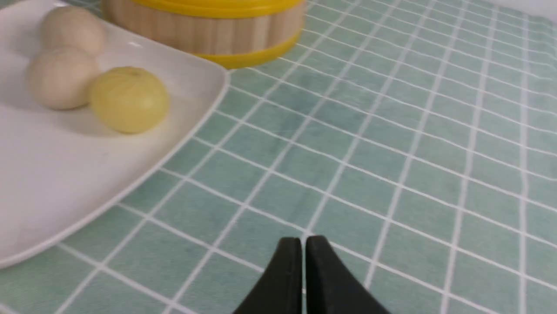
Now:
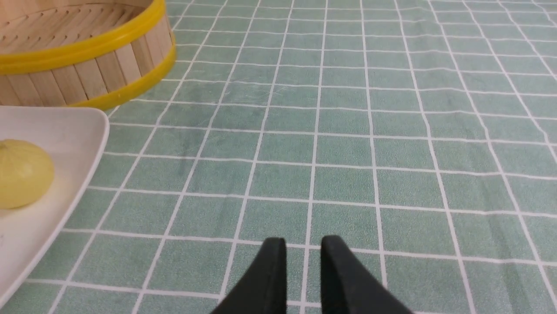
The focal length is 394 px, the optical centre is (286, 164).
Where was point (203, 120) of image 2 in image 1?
[305, 107]
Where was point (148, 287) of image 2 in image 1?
[218, 246]
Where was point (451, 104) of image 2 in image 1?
out of view
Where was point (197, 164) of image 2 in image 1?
[290, 147]
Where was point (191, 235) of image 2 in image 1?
[269, 210]
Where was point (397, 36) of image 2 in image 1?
[517, 87]
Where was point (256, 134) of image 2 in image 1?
[352, 137]
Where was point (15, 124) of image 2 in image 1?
[144, 57]
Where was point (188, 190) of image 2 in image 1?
[276, 169]
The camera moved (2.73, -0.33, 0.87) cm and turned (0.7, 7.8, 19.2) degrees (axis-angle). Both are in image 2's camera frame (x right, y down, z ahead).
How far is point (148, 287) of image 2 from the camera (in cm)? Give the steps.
In image 1: (218, 246)
Lens distortion: small
With the camera's turn undone = (218, 246) rotated by (-0.7, -7.8, -19.2) degrees = (195, 281)
Parallax in x = 195 − 148 = 47 px
Pixels from centre = 195 − 286 = -91 px
Depth = (focal length × move right − pixels from centre × move ahead) / parallax = (394 × 2.73 − (-91) × 0.87) / 47 = (1075.62 − (-79.17)) / 47 = 1154.79 / 47 = 24.6 cm
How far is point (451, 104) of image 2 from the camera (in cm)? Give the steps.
In image 1: out of view, so can't triangulate
Depth by eye ≈ 37.5 cm
